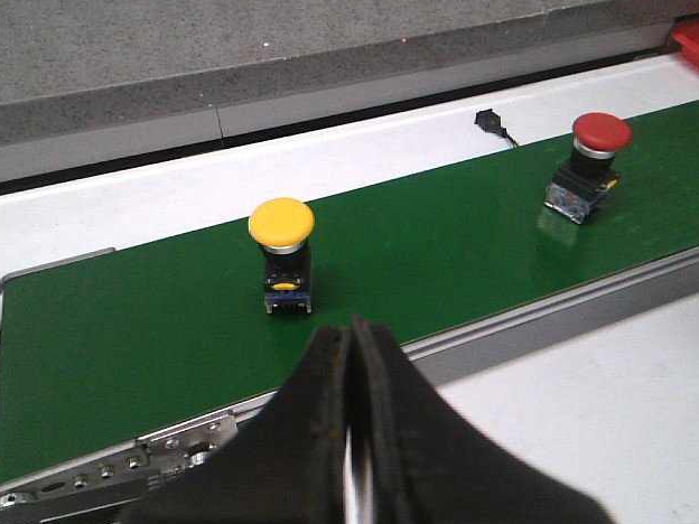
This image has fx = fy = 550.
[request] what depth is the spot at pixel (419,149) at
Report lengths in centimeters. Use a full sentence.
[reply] The distance between the lens and the spot at pixel (419,149) is 58.4 cm.
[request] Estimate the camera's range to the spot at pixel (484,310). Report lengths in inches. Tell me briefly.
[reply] The spot at pixel (484,310) sits 14.3 in from the camera.
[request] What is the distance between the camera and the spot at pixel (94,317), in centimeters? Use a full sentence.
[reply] The range from the camera to the spot at pixel (94,317) is 36.1 cm.
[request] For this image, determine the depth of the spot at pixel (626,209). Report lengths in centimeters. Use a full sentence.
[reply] Measured from the camera, the spot at pixel (626,209) is 42.2 cm away.
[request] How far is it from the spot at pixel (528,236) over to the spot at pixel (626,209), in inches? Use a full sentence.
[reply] The vector from the spot at pixel (528,236) to the spot at pixel (626,209) has a length of 3.4 in.
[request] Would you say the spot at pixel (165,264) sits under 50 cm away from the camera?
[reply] Yes.
